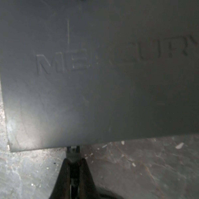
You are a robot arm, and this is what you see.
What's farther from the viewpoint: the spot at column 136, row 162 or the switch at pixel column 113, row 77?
The spot at column 136, row 162.
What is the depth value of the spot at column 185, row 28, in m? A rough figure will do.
Around 0.08 m.
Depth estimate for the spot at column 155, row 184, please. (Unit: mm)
Around 108 mm.
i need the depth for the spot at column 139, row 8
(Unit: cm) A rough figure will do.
Around 7 cm.
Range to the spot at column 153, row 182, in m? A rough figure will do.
Around 0.11 m.
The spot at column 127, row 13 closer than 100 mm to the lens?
Yep.
